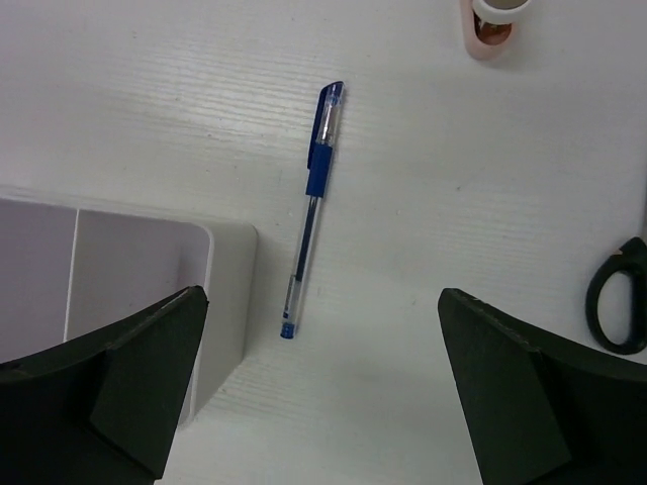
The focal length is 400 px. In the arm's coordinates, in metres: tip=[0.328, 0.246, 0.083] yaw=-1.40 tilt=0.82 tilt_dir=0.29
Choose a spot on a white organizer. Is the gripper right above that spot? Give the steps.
White organizer: pixel (82, 268)
Spot straight below the gripper: (341, 271)
Gap right in the picture ≈ -0.094 m
Gap up in the picture ≈ 0.010 m
Picture right, in the arm's axes = (cos(yaw), sin(yaw)) = (cos(-1.40), sin(-1.40)) = (0.170, -0.985)
Picture up, in the arm's axes = (-sin(yaw), cos(yaw)) = (0.985, 0.170)
Move = gap right × picture right + gap up × picture up = -0.094 × (0.170, -0.985) + 0.010 × (0.985, 0.170) = (-0.006, 0.094) m
New position = tip + move = (0.328, 0.246) + (-0.006, 0.094) = (0.322, 0.340) m
Distance to move = √((-0.006)² + 0.094²) = 0.094 m
Lined up (within 0.02 m)? 0.094 ≥ 0.02, so no
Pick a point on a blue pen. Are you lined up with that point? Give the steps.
Blue pen: pixel (329, 108)
Spot straight below the gripper: (341, 271)
Gap right in the picture ≈ -0.007 m
Gap up in the picture ≈ 0.091 m
Picture right, in the arm's axes = (cos(yaw), sin(yaw)) = (cos(-1.40), sin(-1.40)) = (0.170, -0.985)
Picture up, in the arm's axes = (-sin(yaw), cos(yaw)) = (0.985, 0.170)
Move = gap right × picture right + gap up × picture up = -0.007 × (0.170, -0.985) + 0.091 × (0.985, 0.170) = (0.088, 0.022) m
New position = tip + move = (0.328, 0.246) + (0.088, 0.022) = (0.416, 0.268) m
Distance to move = √(0.088² + 0.022²) = 0.091 m
Lined up (within 0.02 m)? 0.091 ≥ 0.02, so no
